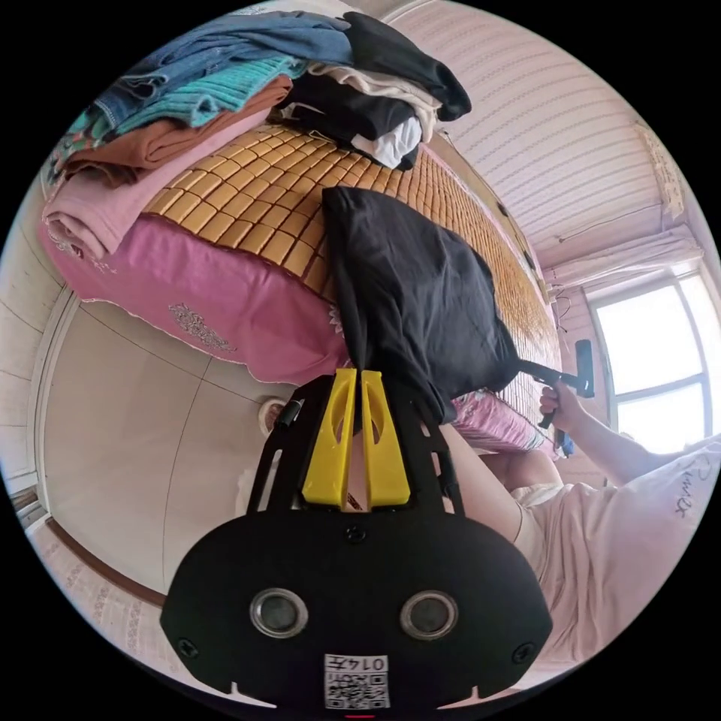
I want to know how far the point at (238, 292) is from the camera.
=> Approx. 178 mm.
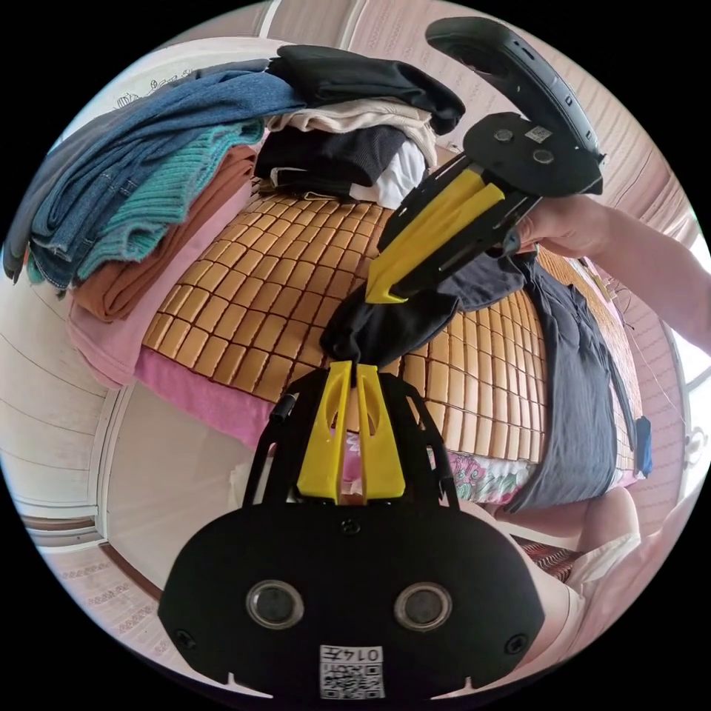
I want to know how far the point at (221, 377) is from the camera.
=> Approx. 164 mm.
